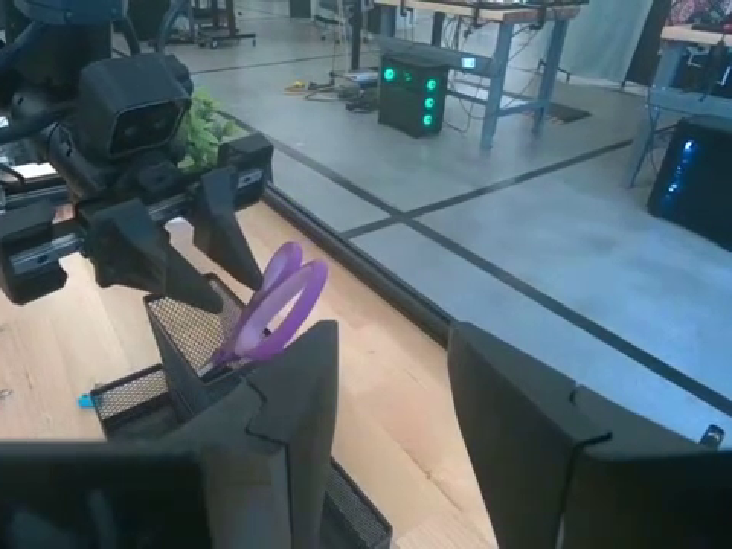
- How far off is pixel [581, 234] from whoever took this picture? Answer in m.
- about 2.49 meters
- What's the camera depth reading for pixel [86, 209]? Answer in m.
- about 0.26 meters
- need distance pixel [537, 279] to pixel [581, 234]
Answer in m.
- about 0.54 meters
